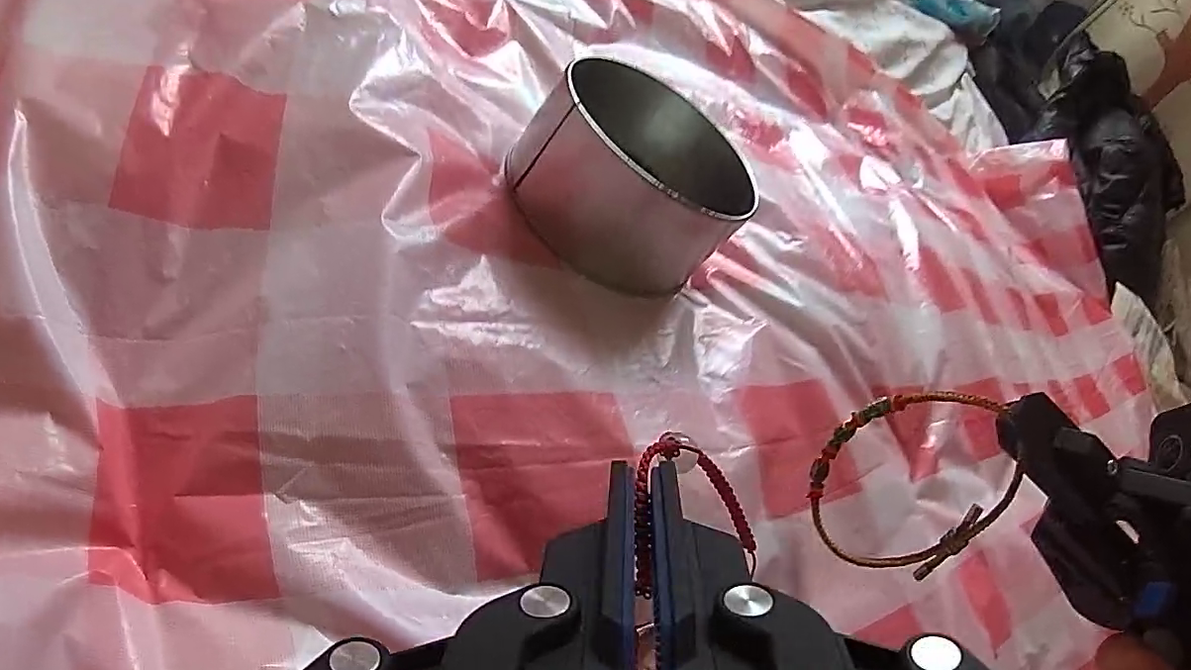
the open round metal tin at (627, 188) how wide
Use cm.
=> I'd estimate 9.0 centimetres.
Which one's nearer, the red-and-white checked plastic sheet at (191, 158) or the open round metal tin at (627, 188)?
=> The red-and-white checked plastic sheet is nearer.
